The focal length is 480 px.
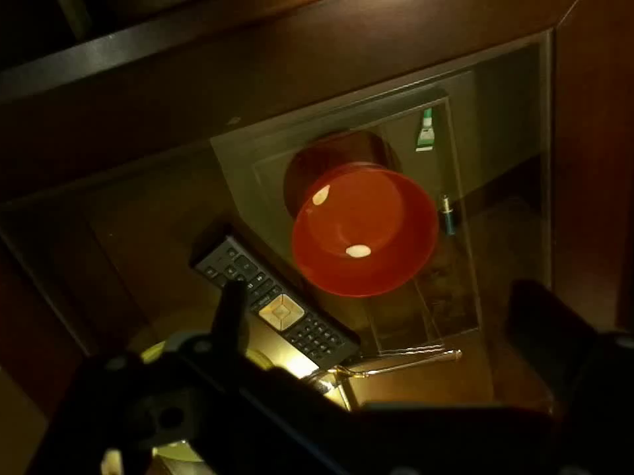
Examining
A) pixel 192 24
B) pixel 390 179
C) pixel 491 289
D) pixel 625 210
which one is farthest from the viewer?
pixel 491 289

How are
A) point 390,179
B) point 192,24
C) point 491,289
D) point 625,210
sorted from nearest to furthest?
1. point 192,24
2. point 390,179
3. point 625,210
4. point 491,289

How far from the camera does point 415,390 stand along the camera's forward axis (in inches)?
26.69

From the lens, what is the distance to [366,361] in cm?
64.1

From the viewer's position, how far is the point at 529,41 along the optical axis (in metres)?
0.383

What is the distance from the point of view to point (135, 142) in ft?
1.227

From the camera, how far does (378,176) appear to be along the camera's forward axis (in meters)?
0.417

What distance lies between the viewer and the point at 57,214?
490mm

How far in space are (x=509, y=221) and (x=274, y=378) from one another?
49.0 centimetres

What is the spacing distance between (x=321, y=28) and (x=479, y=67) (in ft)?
0.580

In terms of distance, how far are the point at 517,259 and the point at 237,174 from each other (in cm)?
32.4

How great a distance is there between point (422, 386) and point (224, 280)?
0.378m

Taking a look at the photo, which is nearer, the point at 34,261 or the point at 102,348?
the point at 34,261

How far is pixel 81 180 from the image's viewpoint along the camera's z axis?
1.266 ft

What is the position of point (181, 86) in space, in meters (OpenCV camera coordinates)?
(-0.101, -0.113, 0.356)

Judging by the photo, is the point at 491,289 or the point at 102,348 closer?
the point at 102,348

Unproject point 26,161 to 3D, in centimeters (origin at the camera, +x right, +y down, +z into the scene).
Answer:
(-23.0, -6.0, 37.1)

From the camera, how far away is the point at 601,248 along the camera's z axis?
502 millimetres

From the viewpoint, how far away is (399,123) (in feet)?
1.565

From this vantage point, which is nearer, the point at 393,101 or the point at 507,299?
the point at 393,101

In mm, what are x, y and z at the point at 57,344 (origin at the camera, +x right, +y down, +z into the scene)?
(-259, 107, 469)

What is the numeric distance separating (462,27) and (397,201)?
0.477 ft

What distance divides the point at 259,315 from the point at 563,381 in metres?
0.343
